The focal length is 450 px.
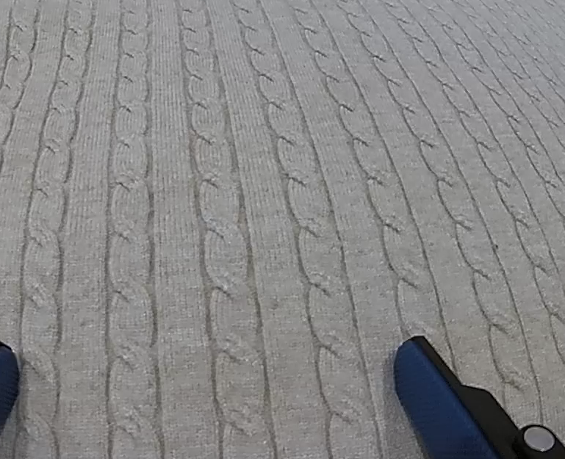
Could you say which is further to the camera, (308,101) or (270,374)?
(308,101)

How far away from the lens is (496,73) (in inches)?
7.89

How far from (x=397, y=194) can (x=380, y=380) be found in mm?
61

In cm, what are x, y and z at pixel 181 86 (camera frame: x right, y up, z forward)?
(-3.7, 5.4, 16.2)

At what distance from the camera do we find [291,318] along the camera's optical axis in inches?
4.56

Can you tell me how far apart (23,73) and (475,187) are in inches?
7.22

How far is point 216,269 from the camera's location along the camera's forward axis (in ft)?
0.39

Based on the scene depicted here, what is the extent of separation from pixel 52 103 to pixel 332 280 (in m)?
0.12

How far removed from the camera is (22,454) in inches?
3.37

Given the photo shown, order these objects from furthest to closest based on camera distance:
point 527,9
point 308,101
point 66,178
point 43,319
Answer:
point 527,9
point 308,101
point 66,178
point 43,319

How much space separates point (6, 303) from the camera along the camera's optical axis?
10.5cm

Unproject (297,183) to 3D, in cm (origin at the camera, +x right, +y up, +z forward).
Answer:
(0.5, 1.5, 14.2)

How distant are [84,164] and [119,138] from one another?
0.02 m

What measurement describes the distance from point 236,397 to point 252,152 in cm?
7.9

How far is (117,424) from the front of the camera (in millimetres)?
95

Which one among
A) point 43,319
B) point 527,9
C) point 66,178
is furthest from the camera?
point 527,9

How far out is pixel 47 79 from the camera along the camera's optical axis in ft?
0.51

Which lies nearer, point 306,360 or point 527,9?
point 306,360

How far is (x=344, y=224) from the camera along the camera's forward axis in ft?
0.44

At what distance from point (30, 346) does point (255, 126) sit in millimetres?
101

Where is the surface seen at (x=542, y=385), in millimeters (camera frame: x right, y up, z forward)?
(79, -46, 113)

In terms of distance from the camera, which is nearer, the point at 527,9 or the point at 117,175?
the point at 117,175

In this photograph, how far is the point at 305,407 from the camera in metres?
0.10
